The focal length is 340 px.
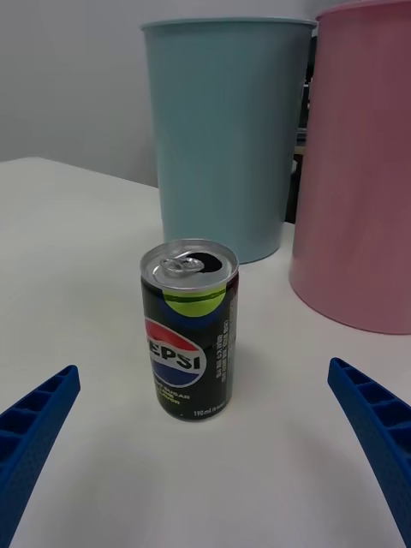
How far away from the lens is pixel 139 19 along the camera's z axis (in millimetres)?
1446

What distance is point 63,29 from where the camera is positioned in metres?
1.22

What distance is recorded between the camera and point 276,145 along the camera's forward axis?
314 mm

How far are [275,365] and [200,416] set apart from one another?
73mm

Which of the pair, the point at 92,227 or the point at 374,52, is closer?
the point at 374,52

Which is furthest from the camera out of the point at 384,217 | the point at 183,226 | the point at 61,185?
the point at 61,185

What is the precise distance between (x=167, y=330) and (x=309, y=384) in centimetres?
12.1

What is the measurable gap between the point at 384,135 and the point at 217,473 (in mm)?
224

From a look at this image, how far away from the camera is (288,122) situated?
0.31m

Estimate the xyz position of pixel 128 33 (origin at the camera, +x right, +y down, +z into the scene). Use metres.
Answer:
(-0.313, -1.042, 1.423)

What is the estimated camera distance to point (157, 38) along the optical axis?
10.82 inches

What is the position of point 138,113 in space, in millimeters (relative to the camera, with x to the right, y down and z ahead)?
(-304, -781, 1599)

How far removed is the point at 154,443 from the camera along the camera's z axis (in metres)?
0.20

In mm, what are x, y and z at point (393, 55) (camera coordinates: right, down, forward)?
(107, -123, 185)

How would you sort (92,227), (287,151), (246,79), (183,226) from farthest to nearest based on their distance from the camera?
1. (92,227)
2. (183,226)
3. (287,151)
4. (246,79)

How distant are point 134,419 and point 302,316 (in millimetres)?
167

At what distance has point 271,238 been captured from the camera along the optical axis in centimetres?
37.6

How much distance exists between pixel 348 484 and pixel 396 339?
0.446ft

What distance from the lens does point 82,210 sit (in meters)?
0.51

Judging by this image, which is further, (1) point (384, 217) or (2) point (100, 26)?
(2) point (100, 26)

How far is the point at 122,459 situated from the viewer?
192 millimetres

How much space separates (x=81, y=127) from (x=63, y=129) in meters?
0.09

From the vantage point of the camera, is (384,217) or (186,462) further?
(384,217)
